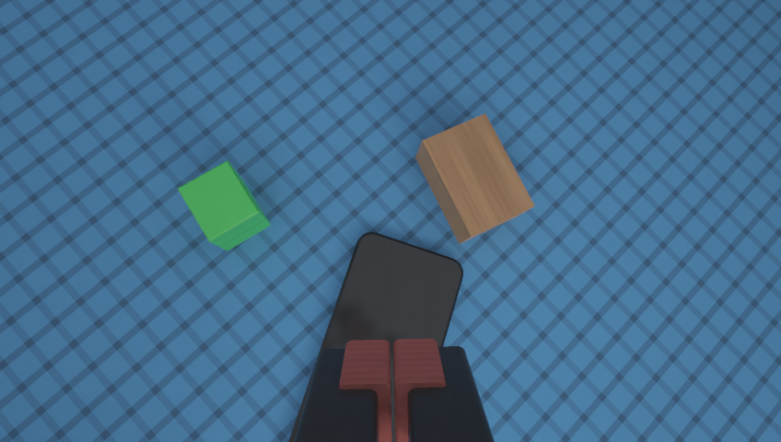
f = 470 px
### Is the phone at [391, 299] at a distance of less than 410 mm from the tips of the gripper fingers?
yes

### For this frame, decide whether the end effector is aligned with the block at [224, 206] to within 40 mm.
no

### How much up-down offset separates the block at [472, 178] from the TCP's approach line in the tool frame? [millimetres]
Nudge it 17 mm up.

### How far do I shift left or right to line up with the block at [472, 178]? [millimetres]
Something like 52 mm to the right.

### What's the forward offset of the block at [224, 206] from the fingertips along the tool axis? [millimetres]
Close to 161 mm.

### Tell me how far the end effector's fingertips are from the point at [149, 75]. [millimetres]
I'd put it at 296 mm.

